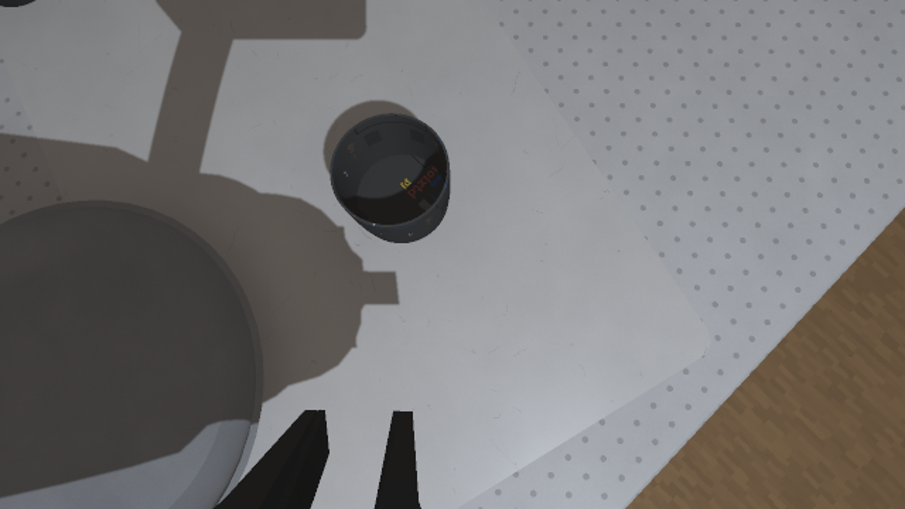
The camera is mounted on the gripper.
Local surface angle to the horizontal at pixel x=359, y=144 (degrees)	88°
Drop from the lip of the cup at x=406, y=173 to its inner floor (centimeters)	3.7cm
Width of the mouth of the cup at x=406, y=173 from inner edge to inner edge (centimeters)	4.7cm
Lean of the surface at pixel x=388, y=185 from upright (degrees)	90°
